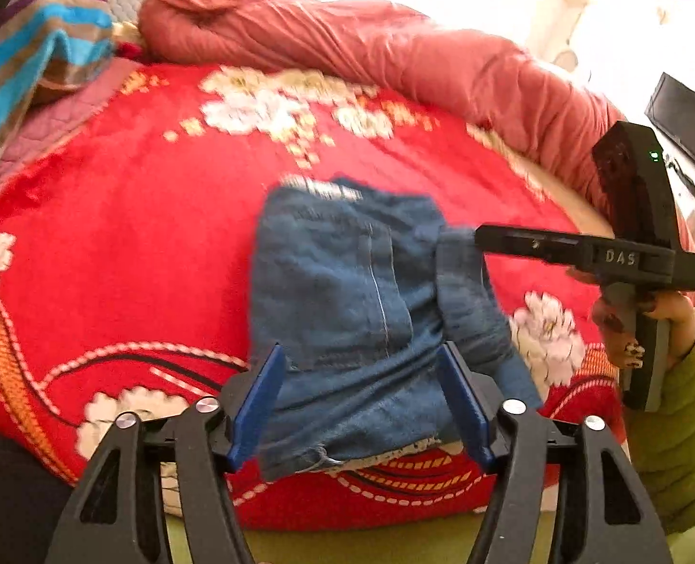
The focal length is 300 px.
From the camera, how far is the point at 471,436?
2.83 inches

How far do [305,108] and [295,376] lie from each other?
0.422 m

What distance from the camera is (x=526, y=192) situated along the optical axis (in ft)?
1.393

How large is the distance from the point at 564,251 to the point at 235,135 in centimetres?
35.9

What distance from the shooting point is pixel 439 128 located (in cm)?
50.6

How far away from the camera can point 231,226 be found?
225mm

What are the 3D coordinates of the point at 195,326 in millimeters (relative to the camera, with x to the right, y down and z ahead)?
(-95, 28, 165)

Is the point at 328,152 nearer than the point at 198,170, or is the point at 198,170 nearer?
the point at 198,170

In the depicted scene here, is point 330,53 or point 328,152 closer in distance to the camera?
point 328,152

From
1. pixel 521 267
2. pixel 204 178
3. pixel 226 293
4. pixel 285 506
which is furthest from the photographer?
pixel 521 267

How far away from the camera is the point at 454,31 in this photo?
0.504 meters

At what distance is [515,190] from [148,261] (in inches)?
19.96

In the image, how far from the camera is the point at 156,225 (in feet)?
0.671

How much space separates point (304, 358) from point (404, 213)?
161mm

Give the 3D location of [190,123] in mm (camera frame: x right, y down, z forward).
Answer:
(-215, -213, 317)

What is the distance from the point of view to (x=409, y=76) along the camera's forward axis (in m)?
0.524

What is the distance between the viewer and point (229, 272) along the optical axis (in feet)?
0.647

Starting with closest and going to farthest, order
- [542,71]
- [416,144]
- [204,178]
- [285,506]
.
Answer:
[285,506], [204,178], [416,144], [542,71]

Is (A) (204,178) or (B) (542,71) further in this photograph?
(B) (542,71)

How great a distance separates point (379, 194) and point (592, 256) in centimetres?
18.5

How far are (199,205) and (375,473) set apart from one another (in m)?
0.244

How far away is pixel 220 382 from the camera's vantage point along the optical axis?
0.149m

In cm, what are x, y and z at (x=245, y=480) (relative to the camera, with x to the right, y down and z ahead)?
(-5.5, 10.6, 12.6)
